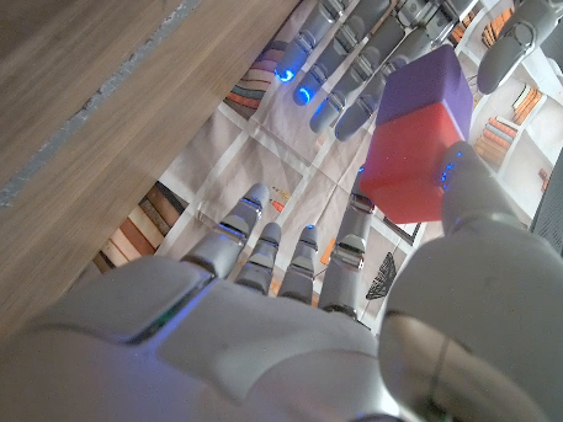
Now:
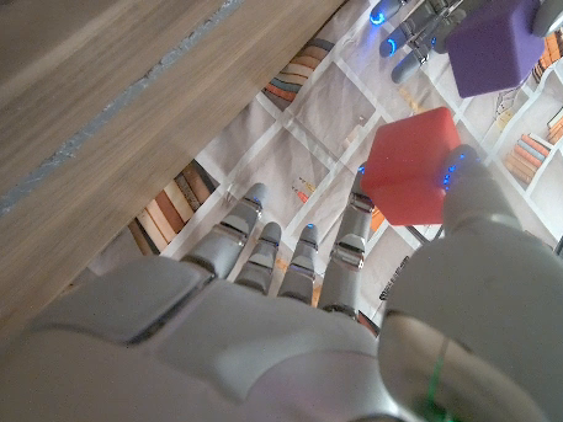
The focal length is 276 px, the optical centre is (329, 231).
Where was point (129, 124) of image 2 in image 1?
[74, 160]
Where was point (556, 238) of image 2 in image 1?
[529, 215]
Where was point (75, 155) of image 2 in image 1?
[13, 203]
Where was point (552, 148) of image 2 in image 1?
[519, 128]
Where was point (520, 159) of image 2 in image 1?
[489, 142]
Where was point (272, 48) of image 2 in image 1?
[228, 57]
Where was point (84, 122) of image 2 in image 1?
[16, 168]
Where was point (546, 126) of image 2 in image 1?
[511, 107]
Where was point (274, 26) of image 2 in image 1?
[226, 35]
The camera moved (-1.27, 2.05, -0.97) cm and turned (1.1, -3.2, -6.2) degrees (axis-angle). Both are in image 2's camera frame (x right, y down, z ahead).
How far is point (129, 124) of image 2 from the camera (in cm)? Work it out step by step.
Match in image 1: (74, 160)
Lens distortion: small, but non-square pixels can throw off triangulation
Depth by eye: about 29.0 cm
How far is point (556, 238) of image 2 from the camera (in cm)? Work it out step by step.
Match in image 1: (529, 215)
Lens distortion: small
Without the rotation = (529, 215) rotated by (-1.1, 3.2, 6.2) degrees = (554, 243)
Disparity in y = 243 - 238 = 5 px, too small to triangulate
Depth by eye: about 76.6 cm
